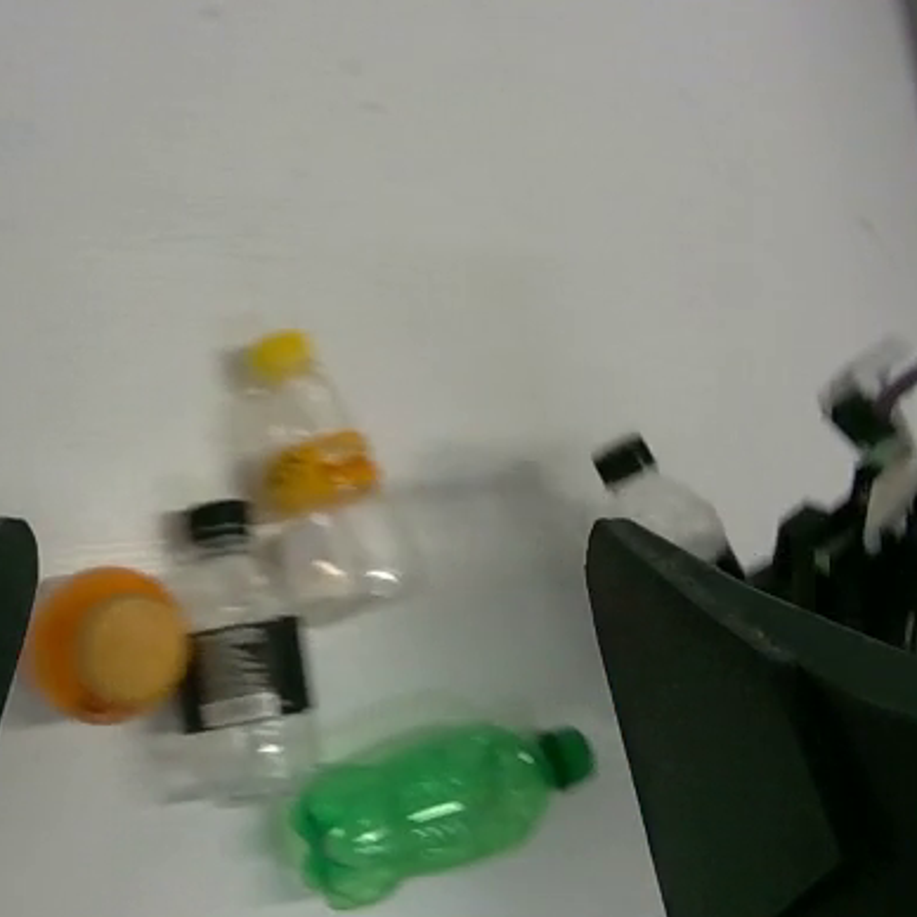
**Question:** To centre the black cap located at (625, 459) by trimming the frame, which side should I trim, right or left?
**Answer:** left

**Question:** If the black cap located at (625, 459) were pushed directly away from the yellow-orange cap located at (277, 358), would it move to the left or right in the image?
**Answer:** right

